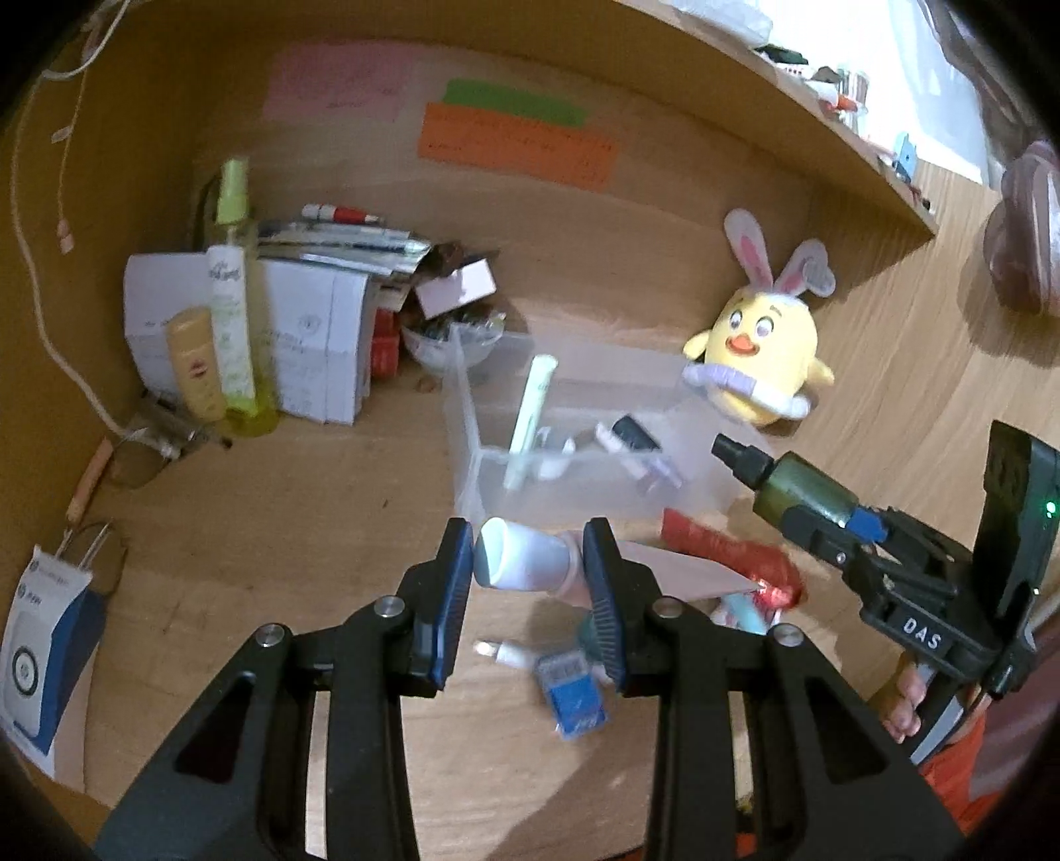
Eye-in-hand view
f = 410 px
**Question:** In terms of depth, which comes first from the camera: the green bottle or the white cap?
**Answer:** The white cap

**Question:** Exceeds 4cm in width: the white cap?
**Answer:** No

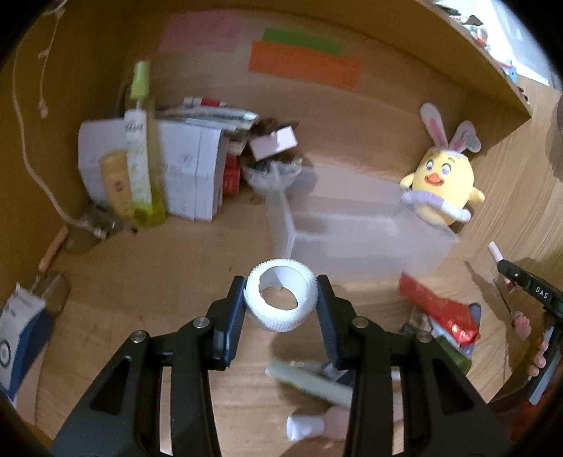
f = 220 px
**Question:** In terms of depth, which comes first from the camera: the yellow chick plush or the white tape roll?
**Answer:** The white tape roll

**Question:** Exceeds 8cm in width: the white tape roll?
**Answer:** No

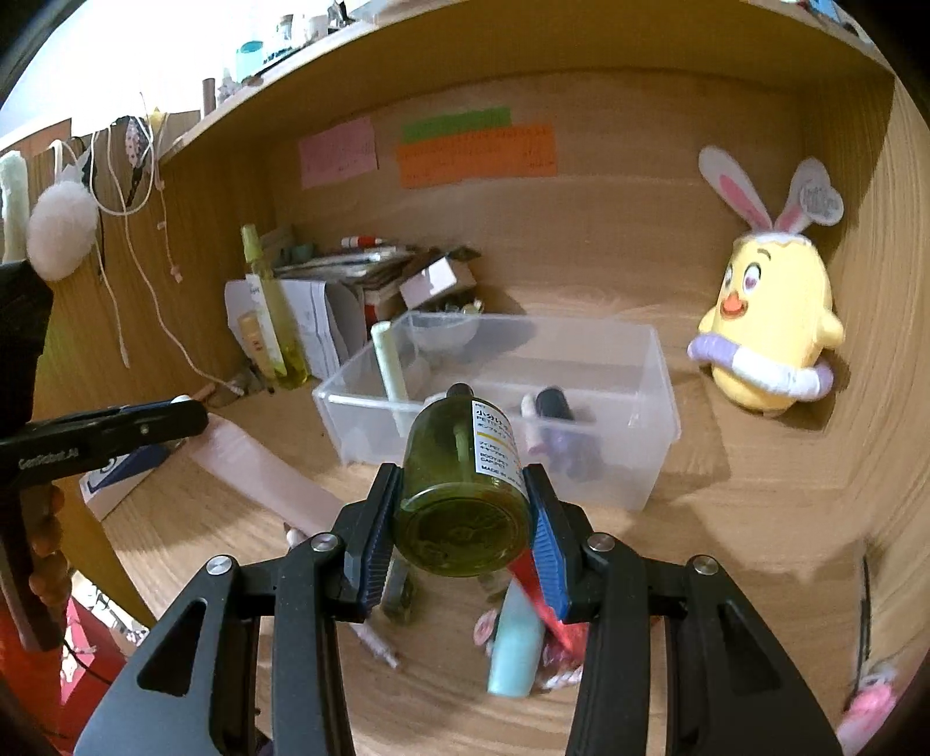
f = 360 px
**Question:** Exceeds 9cm in width: the green bottle near (x=463, y=510)?
**Answer:** No

